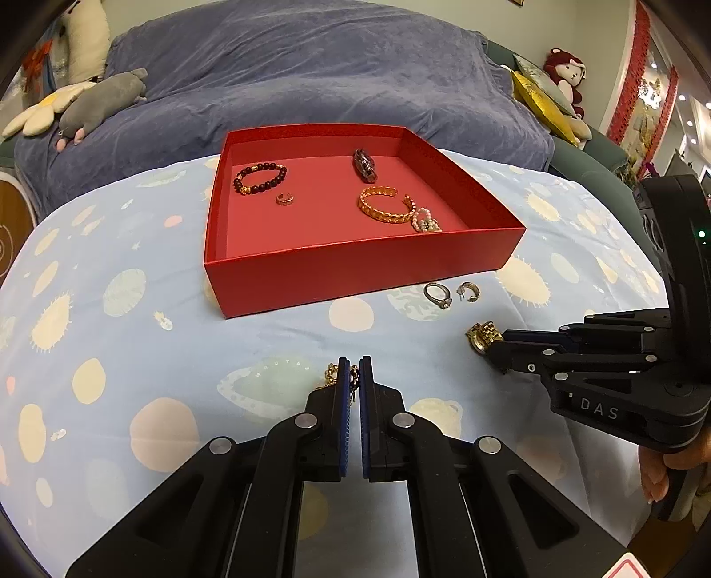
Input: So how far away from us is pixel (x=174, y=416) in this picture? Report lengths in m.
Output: Pixel (x=174, y=416) sits 0.121 metres from the camera.
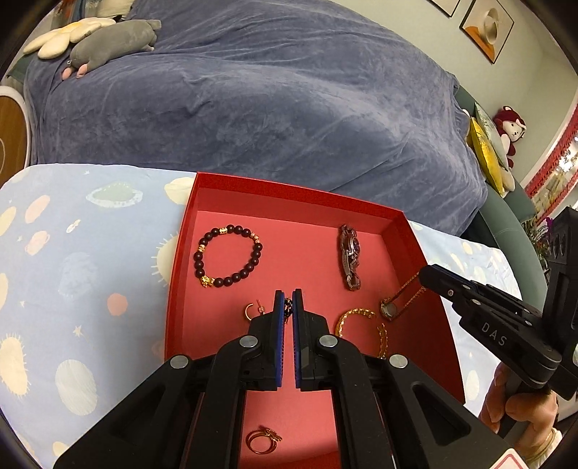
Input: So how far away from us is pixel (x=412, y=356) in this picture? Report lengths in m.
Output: Pixel (x=412, y=356) sits 0.194 metres from the camera.
